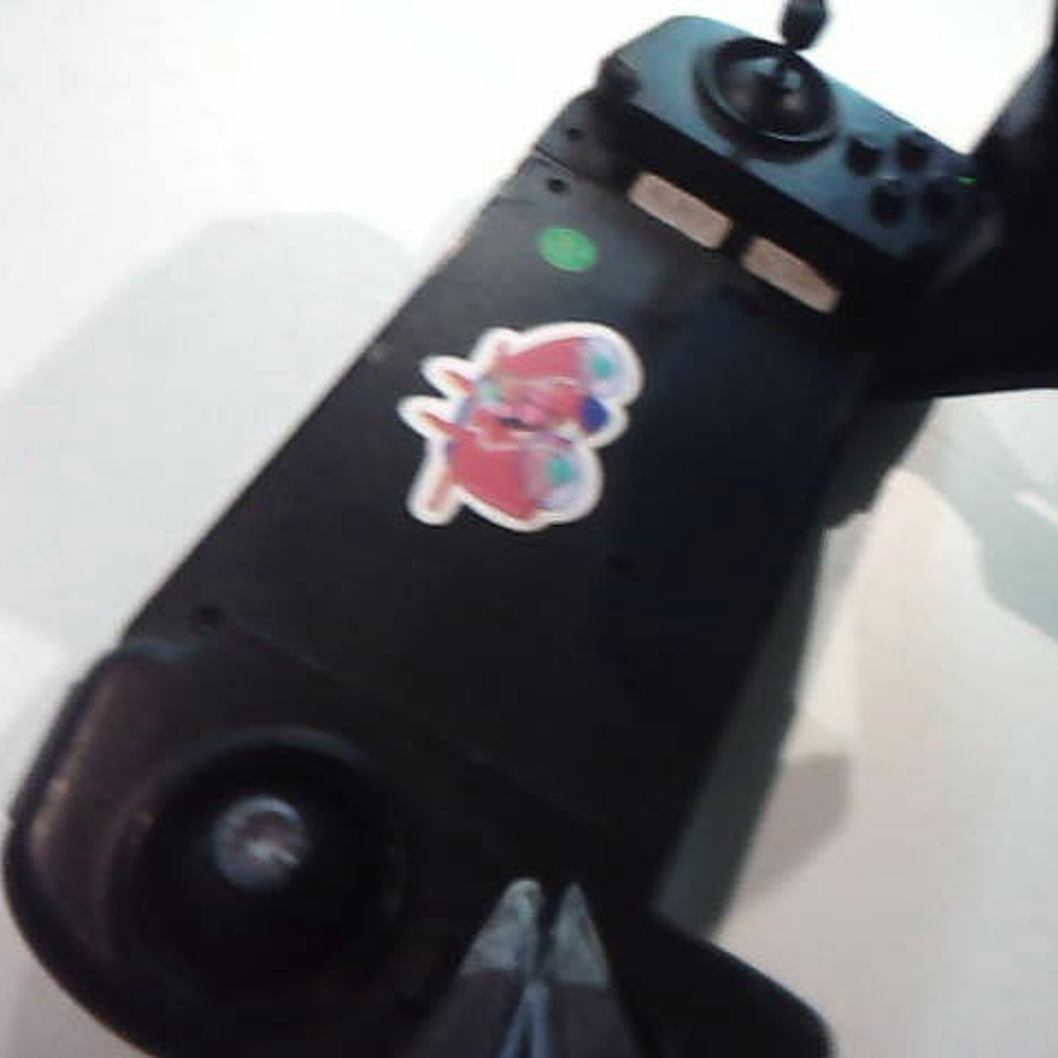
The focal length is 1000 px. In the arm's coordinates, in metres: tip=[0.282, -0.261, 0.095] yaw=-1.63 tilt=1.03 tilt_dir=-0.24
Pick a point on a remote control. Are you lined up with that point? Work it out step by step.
Remote control: at (580, 552)
Going straight down, the gripper lands at: (442, 983)
Gap right in the picture ~ 0.009 m
Gap up in the picture ~ 0.060 m
Picture right, in the arm's axes = (cos(yaw), sin(yaw)) = (cos(-1.63), sin(-1.63)) = (-0.059, -0.998)
Picture up, in the arm's axes = (-sin(yaw), cos(yaw)) = (0.998, -0.059)
Move = gap right * picture right + gap up * picture up = 0.009 * (-0.059, -0.998) + 0.060 * (0.998, -0.059) = (0.059, -0.013) m
Target = tip + move = (0.282, -0.261) + (0.059, -0.013) = (0.341, -0.274) m
Length of the move = sqrt(0.059**2 + (-0.013)**2) = 0.060 m
Lined up (within 0.02 m)? 0.060 >= 0.02, so no
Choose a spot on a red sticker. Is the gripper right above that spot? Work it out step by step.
Red sticker: at (519, 424)
Going straight down, the gripper lands at: (442, 983)
Gap right in the picture ~ -0.003 m
Gap up in the picture ~ 0.081 m
Picture right, in the arm's axes = (cos(yaw), sin(yaw)) = (cos(-1.63), sin(-1.63)) = (-0.059, -0.998)
Picture up, in the arm's axes = (-sin(yaw), cos(yaw)) = (0.998, -0.059)
Move = gap right * picture right + gap up * picture up = -0.003 * (-0.059, -0.998) + 0.081 * (0.998, -0.059) = (0.081, -0.002) m
Target = tip + move = (0.282, -0.261) + (0.081, -0.002) = (0.363, -0.263) m
Length of the move = sqrt(0.081**2 + (-0.002)**2) = 0.081 m
Lined up (within 0.02 m)? 0.081 >= 0.02, so no
